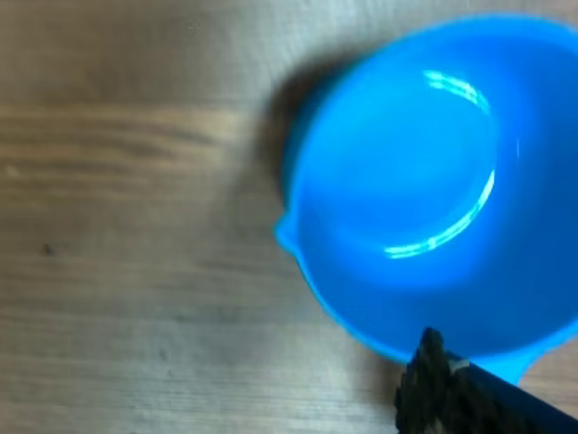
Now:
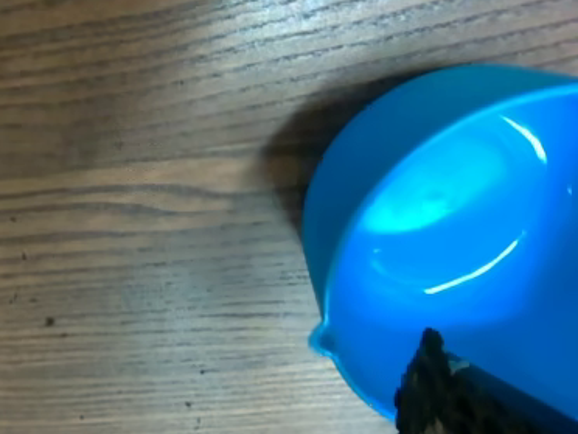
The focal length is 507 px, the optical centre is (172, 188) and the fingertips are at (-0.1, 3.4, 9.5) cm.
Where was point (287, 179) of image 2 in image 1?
[274, 134]
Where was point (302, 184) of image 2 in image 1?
[285, 140]
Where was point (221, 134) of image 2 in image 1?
[221, 84]
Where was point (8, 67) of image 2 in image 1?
[52, 6]
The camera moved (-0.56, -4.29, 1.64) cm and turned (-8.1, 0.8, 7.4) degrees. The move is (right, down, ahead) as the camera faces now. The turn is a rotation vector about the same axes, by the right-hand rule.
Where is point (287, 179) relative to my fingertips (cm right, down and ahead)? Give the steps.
Same point in image 1: (274, 134)
Lens distortion: small
Corrected for the turn = (274, 134) rotated by (8.1, -0.8, -7.4) degrees = (257, 48)
Parallax in y = 48 − 179 = -131 px
Pixels from centre = 48 − 188 = -140 px
Depth = (focal length × move down − pixels from centre × move ahead) ÷ parallax = (507 × (-4.29) − (-140) × 1.64) ÷ (-131) = (-2175.03 − (-229.6)) ÷ (-131) = -1945.43 ÷ (-131) = 14.9 cm
Right of the camera = (x − centre x) × depth ÷ focal length = (287 − 172) × 14.9 ÷ 507 = 3.4 cm
Down from the camera = (y − centre y) × depth ÷ focal length = (179 − 188) × 14.9 ÷ 507 = -0.3 cm
From the fingertips = (right, down, depth) − fingertips = (3.4, -0.3, 14.9) − (-0.1, 3.4, 9.5) = (3.5, -3.7, 5.4) cm
Between the fingers? no
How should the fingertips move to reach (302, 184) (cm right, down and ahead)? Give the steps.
Same point in image 1: (285, 140)
Lens distortion: small
Corrected for the turn = (285, 140) rotated by (8.1, -0.8, -7.4) degrees = (268, 52)
Parallax in y = 52 − 184 = -132 px
Pixels from centre = 52 − 188 = -136 px
Depth = (focal length × move down − pixels from centre × move ahead) ÷ parallax = (507 × (-4.29) − (-136) × 1.64) ÷ (-132) = (-2175.03 − (-223.04)) ÷ (-132) = -1951.99 ÷ (-132) = 14.8 cm
Right of the camera = (x − centre x) × depth ÷ focal length = (302 − 172) × 14.8 ÷ 507 = 3.8 cm
Down from the camera = (y − centre y) × depth ÷ focal length = (184 − 188) × 14.8 ÷ 507 = -0.1 cm
From the fingertips = (right, down, depth) − fingertips = (3.8, -0.1, 14.8) − (-0.1, 3.4, 9.5) = (3.9, -3.5, 5.3) cm
Between the fingers? no
